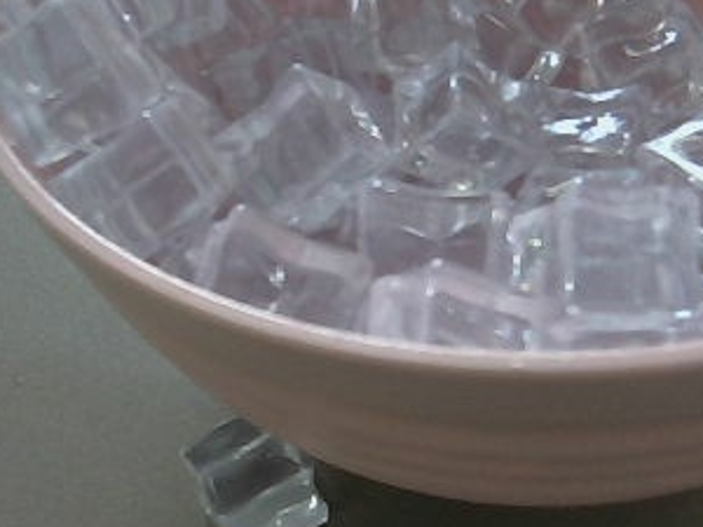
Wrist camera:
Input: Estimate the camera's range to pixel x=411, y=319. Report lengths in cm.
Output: 15.7 cm
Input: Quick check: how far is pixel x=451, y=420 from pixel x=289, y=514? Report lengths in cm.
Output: 9.6 cm
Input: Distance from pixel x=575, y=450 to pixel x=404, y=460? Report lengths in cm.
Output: 2.6 cm
